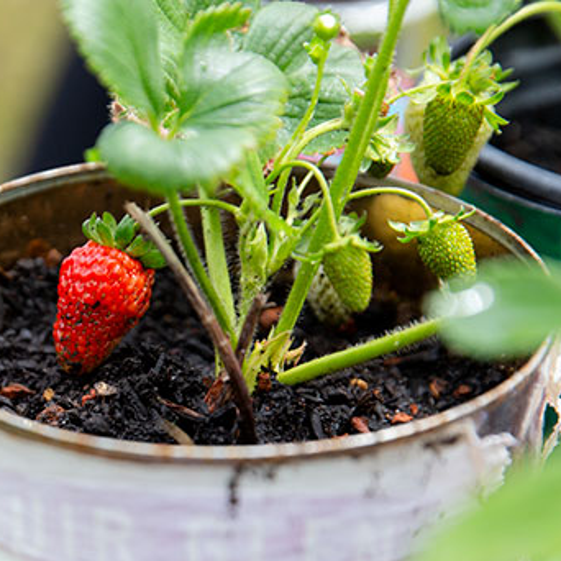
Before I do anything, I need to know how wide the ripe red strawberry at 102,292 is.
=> 1 inch
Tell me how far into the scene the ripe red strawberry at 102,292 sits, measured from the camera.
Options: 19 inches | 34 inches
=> 19 inches
